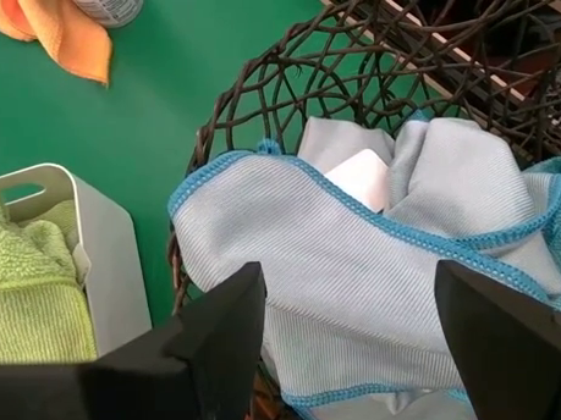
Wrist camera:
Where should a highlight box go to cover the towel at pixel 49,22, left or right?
Left

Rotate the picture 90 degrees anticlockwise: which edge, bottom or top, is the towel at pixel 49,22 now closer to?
Bottom

